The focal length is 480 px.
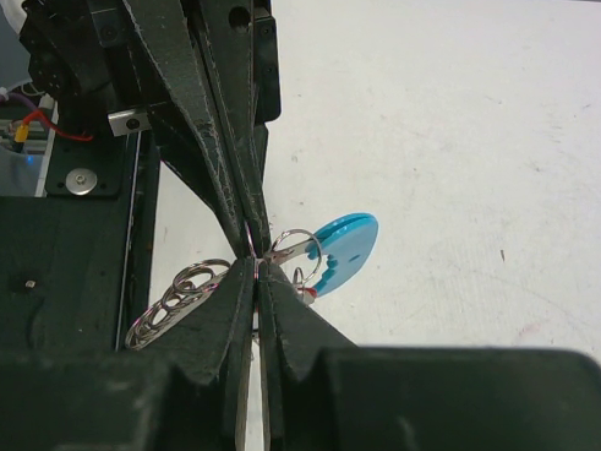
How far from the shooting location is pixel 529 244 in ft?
1.674

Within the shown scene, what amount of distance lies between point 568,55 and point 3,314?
0.721m

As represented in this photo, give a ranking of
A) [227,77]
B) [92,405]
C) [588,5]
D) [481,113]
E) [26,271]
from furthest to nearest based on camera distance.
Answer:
[588,5] → [481,113] → [26,271] → [227,77] → [92,405]

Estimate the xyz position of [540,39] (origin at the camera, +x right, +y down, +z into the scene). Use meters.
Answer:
(0.318, -0.247, 0.654)

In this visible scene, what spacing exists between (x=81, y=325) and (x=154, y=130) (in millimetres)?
265

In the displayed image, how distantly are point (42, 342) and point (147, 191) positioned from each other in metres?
0.166

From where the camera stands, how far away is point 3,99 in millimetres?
474

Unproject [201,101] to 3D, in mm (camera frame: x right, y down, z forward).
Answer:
(-34, -43, 162)

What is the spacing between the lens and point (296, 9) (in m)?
0.608

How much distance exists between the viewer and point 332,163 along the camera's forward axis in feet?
1.686

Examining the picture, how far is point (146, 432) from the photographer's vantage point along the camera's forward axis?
0.112ft

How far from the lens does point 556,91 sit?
61.6 centimetres

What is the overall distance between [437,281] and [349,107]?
217 millimetres

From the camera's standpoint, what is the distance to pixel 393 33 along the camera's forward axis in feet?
2.019

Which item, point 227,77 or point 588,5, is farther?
point 588,5

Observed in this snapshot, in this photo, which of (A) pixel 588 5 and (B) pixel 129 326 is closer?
(B) pixel 129 326

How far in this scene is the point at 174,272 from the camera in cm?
43.5

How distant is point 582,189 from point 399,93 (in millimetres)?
227

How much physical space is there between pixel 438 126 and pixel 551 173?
0.441ft

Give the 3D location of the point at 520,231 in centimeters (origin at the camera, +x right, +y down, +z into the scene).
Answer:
(22.8, 0.5, 51.6)

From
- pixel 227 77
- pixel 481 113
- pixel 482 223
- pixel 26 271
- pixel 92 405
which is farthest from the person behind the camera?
pixel 481 113

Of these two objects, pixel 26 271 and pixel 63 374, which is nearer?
pixel 63 374

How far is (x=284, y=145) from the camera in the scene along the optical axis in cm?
51.4
